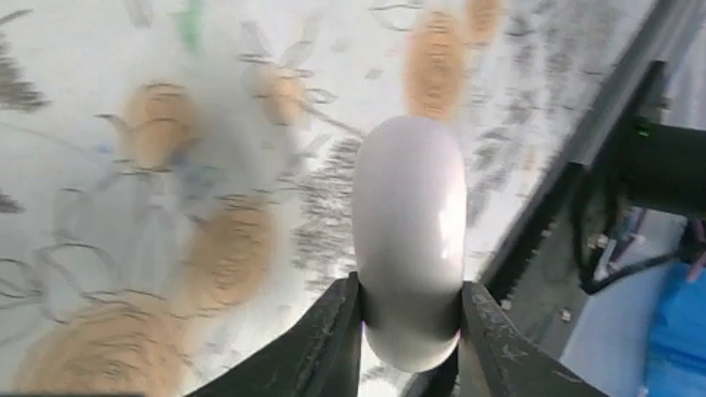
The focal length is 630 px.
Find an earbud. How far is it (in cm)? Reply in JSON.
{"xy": [411, 165], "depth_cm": 12.2}
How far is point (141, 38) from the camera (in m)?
0.126
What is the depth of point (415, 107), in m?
0.219
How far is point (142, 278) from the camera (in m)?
0.138
